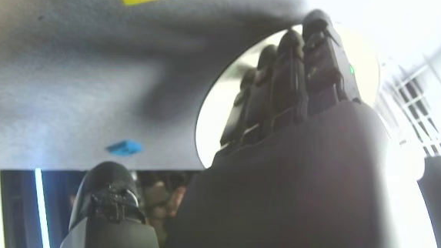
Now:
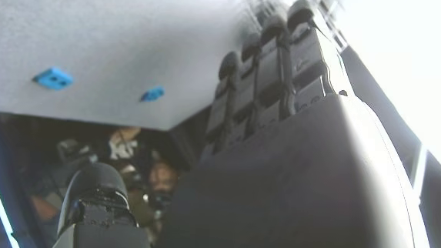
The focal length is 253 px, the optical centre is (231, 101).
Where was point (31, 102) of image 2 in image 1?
[98, 162]
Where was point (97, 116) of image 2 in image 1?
[154, 166]
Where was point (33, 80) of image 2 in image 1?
[105, 149]
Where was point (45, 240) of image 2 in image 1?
out of view
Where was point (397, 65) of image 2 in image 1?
out of view
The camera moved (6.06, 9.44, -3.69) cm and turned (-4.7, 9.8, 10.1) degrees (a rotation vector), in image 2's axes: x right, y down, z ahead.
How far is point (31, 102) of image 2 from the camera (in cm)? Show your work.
Same point in image 1: (98, 162)
Lens distortion: small
Without the rotation = (98, 162) rotated by (4.7, -9.8, -10.1) degrees = (53, 174)
Disparity in y = 174 - 102 = 72 px
Pixels from centre = 174 - 101 = 73 px
Depth = (focal length × move down - pixels from centre × move ahead) / disparity = (253 × 9.44 - 73 × (-3.69)) / 72 = (2388.32 - (-269.37)) / 72 = 2657.69 / 72 = 36.9 cm
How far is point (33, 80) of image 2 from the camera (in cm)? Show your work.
Same point in image 1: (105, 149)
Lens distortion: small
Without the rotation = (105, 149) rotated by (4.7, -9.8, -10.1) degrees = (58, 159)
Disparity in y = 159 - 80 = 79 px
Pixels from centre = 159 - 101 = 58 px
Depth = (focal length × move down - pixels from centre × move ahead) / disparity = (253 × 9.44 - 58 × (-3.69)) / 79 = (2388.32 - (-214.02)) / 79 = 2602.34 / 79 = 32.9 cm
